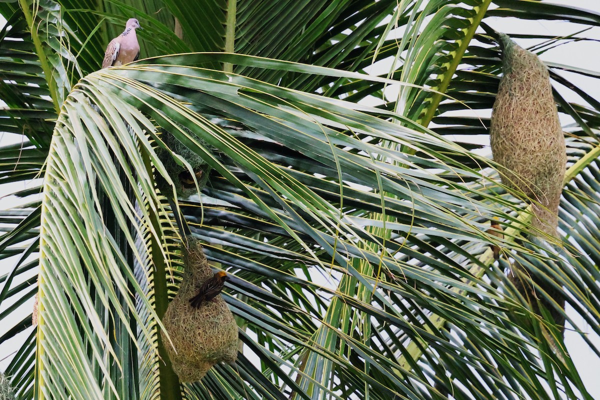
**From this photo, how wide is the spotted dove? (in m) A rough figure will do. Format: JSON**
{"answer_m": 0.1}

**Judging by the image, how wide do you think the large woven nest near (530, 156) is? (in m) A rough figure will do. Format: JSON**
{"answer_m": 0.2}

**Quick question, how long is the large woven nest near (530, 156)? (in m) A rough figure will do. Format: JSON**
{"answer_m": 1.0}

